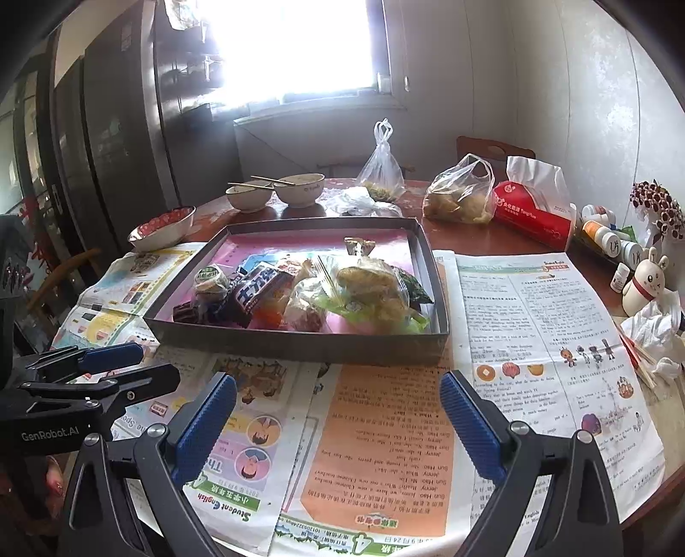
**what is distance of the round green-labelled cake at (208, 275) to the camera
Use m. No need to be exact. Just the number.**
0.25

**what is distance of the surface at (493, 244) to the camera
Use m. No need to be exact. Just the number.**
0.37

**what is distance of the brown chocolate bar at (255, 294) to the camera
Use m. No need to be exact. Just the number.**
0.22

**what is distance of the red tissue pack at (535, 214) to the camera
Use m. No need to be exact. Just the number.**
0.36

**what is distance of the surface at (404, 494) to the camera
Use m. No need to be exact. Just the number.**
0.13

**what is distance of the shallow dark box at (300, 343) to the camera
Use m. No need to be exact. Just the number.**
0.21

